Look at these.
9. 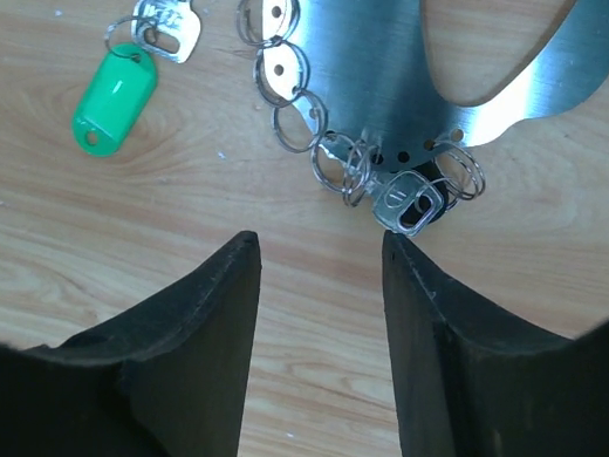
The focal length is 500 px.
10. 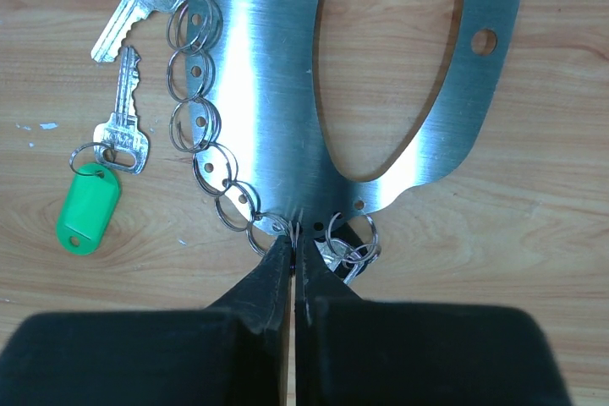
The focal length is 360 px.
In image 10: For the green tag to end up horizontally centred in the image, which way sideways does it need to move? right
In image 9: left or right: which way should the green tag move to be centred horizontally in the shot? right
